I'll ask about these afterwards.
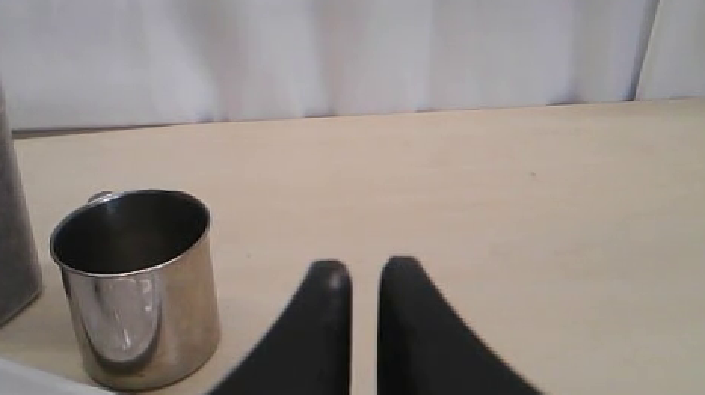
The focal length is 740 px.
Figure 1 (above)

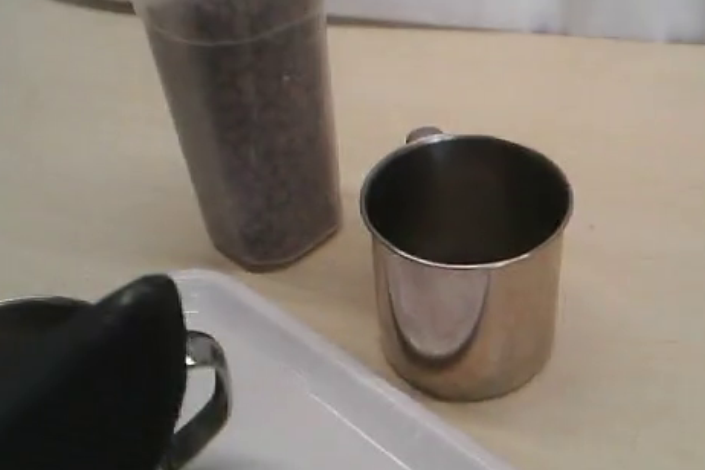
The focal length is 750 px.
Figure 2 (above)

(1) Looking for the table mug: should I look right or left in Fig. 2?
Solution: right
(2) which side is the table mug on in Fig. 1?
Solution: left
